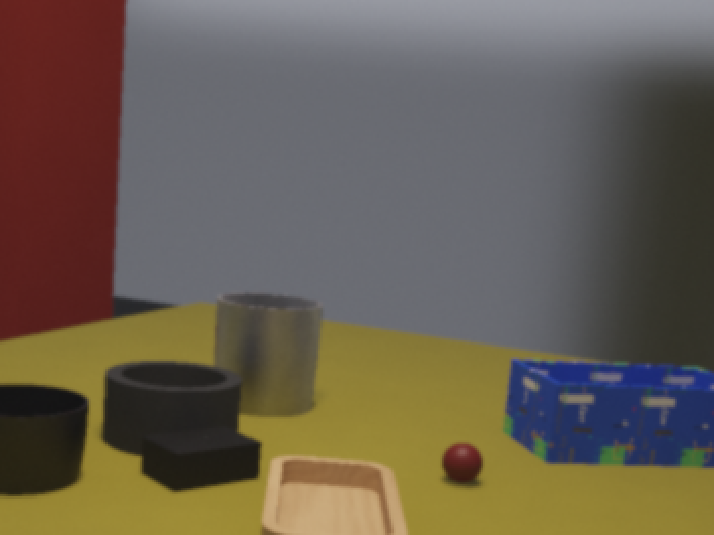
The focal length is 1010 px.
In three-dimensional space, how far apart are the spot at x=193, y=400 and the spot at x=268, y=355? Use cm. approx. 13.6 centimeters
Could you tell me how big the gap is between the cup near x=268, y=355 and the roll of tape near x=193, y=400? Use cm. approx. 4.8 centimeters
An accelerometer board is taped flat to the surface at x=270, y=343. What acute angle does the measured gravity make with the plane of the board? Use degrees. approx. 1°
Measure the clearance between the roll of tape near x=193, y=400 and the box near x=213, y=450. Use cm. approx. 1.1 centimeters
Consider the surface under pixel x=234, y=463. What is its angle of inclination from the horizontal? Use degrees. approx. 90°
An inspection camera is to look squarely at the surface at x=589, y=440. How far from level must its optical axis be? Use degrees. approx. 0°
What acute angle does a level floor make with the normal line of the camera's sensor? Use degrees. approx. 6°
